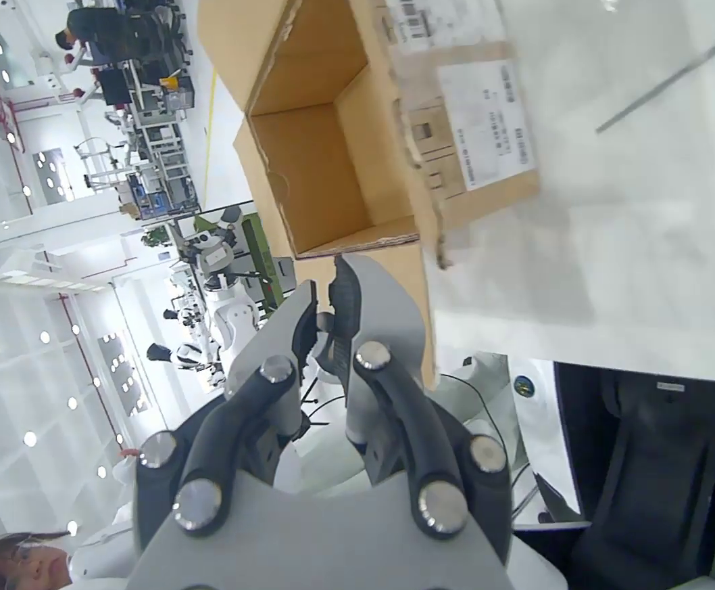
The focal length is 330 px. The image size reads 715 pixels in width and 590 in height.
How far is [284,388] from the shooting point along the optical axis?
0.080 metres

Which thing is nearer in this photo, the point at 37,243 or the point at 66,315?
the point at 37,243

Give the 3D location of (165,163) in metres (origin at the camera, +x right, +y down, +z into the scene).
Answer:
(-3.384, -2.293, 5.208)

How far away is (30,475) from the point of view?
13.453 feet

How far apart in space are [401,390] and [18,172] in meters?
8.122

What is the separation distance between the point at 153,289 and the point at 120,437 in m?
3.180

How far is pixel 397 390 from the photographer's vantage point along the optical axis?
0.255 feet

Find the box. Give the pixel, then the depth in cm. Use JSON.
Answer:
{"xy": [330, 141], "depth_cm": 52.2}

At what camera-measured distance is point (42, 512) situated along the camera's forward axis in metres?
4.014

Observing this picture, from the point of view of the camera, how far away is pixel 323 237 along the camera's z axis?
526 mm

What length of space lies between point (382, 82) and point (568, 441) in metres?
0.783

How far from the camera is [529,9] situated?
0.257 metres

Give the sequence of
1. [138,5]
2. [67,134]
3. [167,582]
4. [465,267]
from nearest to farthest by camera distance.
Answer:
[167,582]
[465,267]
[138,5]
[67,134]

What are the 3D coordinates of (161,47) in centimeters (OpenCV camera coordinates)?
(-232.2, -292.9, 335.2)

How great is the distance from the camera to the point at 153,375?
605.2 centimetres

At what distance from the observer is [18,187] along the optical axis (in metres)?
4.929

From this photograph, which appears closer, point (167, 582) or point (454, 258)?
point (167, 582)

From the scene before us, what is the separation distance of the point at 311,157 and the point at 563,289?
1.307ft
